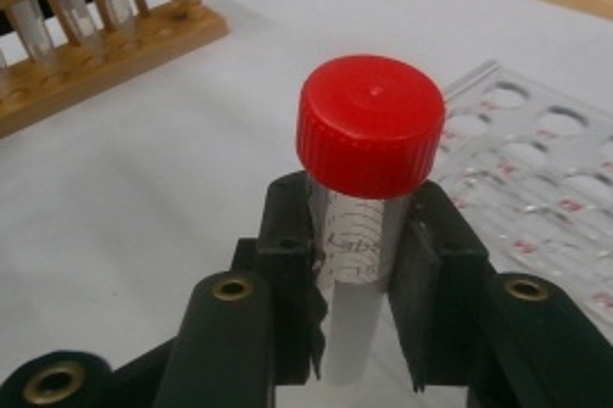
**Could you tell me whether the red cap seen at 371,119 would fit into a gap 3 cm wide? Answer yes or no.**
Yes.

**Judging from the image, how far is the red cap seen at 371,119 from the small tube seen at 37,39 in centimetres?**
The segment joining the red cap seen at 371,119 and the small tube seen at 37,39 has a length of 34.7 cm.

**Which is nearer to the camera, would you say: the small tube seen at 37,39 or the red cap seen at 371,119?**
Of the two, the small tube seen at 37,39 and the red cap seen at 371,119, the one nearest the camera is the red cap.

